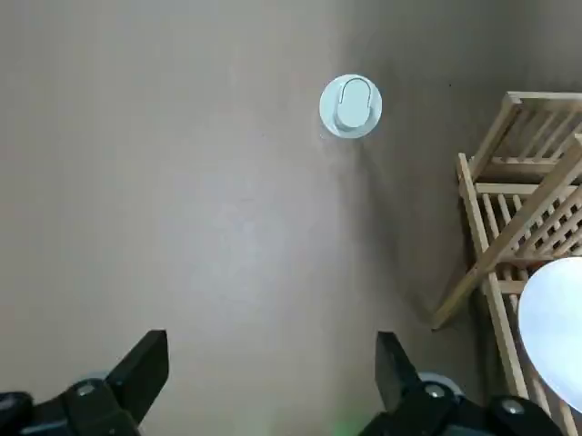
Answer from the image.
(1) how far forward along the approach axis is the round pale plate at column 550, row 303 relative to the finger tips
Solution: 264 mm forward.
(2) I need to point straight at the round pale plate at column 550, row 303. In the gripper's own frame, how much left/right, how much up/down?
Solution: It's 316 mm right and 80 mm down.
